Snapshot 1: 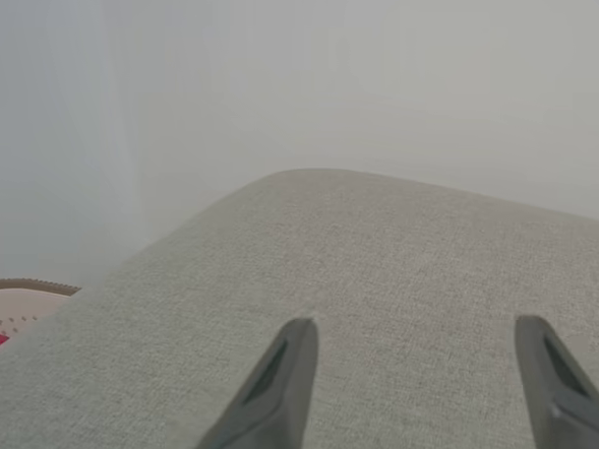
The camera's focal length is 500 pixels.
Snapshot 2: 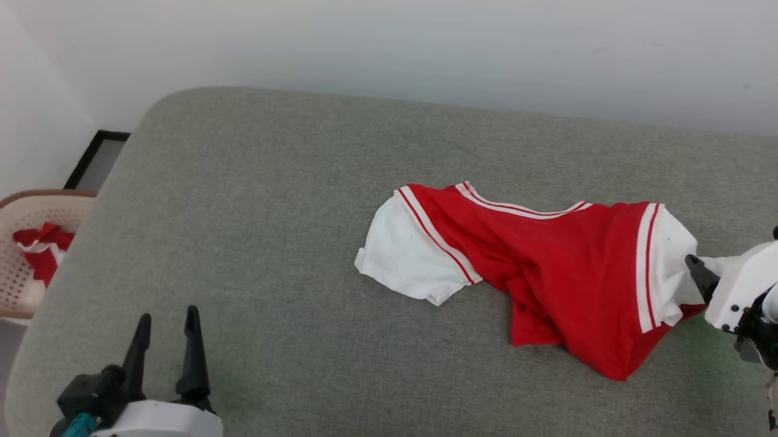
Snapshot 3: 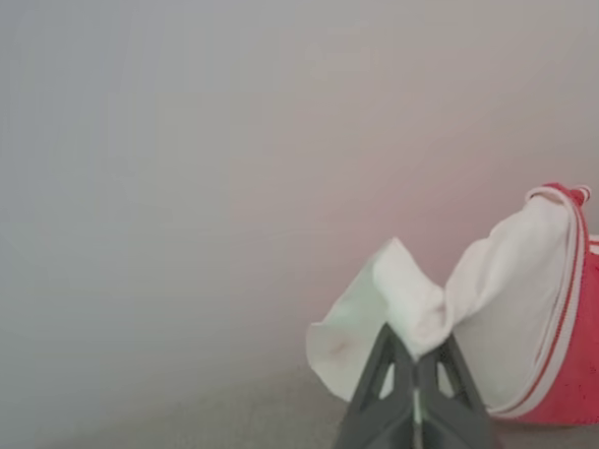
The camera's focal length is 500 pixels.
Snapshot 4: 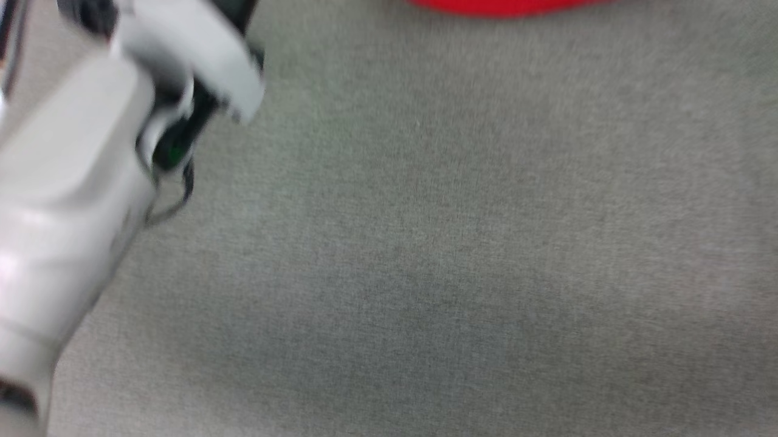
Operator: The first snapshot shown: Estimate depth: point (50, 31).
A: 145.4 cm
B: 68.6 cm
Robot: B
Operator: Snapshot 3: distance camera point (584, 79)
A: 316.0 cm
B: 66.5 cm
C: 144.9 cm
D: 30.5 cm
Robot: D
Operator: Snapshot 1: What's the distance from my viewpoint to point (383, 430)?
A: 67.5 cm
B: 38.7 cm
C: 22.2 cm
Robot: C
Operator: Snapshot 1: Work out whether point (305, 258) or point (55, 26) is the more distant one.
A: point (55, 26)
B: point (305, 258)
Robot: A
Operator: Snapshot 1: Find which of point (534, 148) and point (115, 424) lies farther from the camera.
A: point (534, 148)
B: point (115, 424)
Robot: A
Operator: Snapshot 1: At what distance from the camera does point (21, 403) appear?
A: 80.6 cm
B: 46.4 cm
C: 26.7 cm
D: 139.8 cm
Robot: C
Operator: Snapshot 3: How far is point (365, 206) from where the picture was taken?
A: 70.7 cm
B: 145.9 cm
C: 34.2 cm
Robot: C
